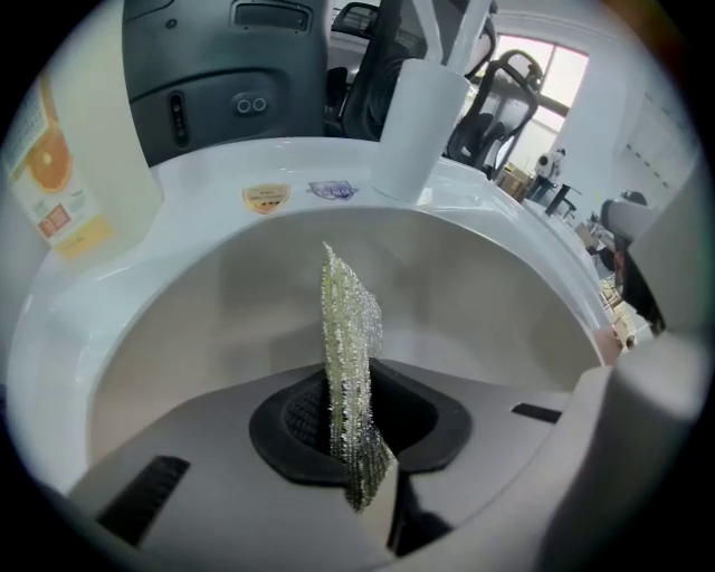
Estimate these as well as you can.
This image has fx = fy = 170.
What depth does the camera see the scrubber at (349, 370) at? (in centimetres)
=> 7.2cm
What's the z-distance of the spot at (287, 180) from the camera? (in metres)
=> 0.130m
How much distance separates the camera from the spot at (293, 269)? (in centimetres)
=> 10.7cm
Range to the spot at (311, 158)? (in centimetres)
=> 14.2cm
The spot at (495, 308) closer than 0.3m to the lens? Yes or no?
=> yes
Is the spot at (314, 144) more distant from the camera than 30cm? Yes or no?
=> no
